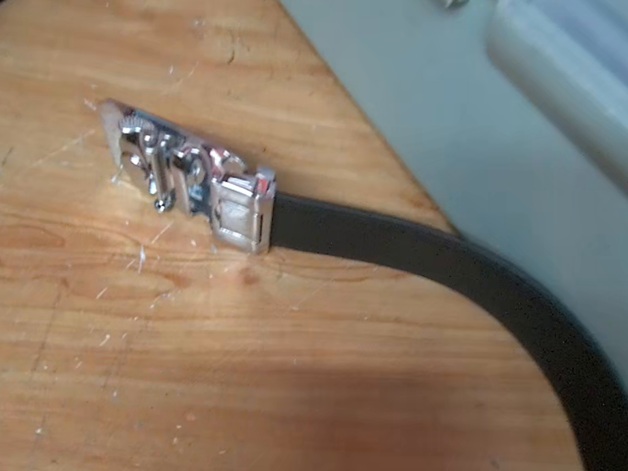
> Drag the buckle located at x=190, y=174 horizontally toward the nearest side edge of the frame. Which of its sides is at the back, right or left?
Right
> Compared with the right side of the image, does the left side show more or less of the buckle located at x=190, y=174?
More
